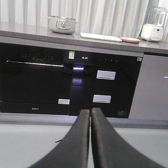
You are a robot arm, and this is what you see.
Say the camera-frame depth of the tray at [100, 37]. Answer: It's roughly 162.1 cm from the lens.
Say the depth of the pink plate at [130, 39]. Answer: It's roughly 160.9 cm from the lens.
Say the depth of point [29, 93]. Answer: It's roughly 149.9 cm from the lens.
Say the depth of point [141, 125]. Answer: It's roughly 176.4 cm from the lens.
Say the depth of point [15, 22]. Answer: It's roughly 184.8 cm from the lens.
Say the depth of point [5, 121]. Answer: It's roughly 159.7 cm from the lens.
